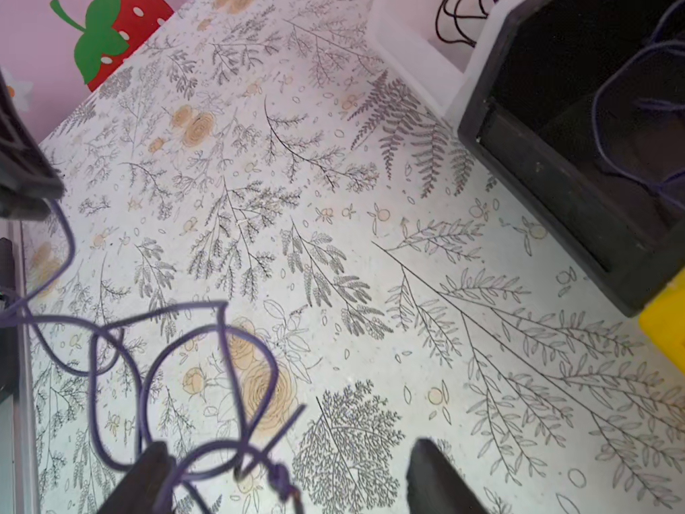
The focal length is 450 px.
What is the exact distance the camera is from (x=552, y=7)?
215 millimetres

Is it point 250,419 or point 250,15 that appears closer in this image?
point 250,419

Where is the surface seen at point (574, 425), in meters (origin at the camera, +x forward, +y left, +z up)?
(0.214, -0.097, -0.065)

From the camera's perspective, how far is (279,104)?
0.390 m

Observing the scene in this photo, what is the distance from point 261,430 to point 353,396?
0.195 feet

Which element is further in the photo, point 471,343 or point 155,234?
point 155,234

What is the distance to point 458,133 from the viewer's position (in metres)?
0.260

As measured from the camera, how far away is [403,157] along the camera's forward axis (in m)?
0.310

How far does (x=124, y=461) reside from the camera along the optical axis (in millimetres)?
296

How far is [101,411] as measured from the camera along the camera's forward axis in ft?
1.061

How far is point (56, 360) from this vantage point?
1.165ft

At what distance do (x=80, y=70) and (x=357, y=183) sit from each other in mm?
528

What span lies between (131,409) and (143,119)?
1.001 feet

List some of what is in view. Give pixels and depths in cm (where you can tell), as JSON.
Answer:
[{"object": "white bin", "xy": [413, 27]}, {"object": "black bin", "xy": [552, 194], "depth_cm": 22.0}]

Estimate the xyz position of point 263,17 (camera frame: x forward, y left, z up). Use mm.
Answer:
(464, 87, 243)

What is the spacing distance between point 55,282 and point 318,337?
0.973 ft

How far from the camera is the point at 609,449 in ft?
0.678

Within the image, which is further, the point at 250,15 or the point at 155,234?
the point at 250,15
